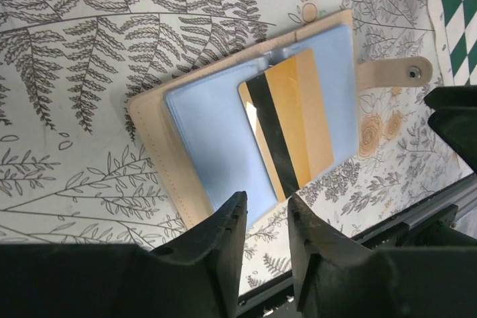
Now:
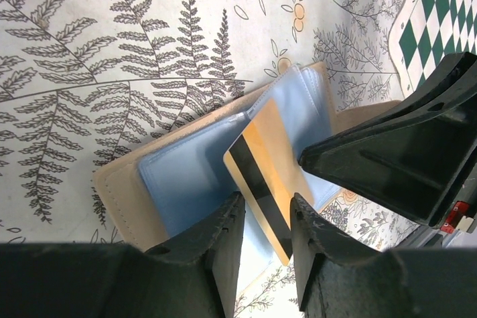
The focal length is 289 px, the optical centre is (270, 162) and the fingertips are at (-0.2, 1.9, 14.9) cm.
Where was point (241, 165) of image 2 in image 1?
[260, 110]
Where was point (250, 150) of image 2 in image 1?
[271, 96]
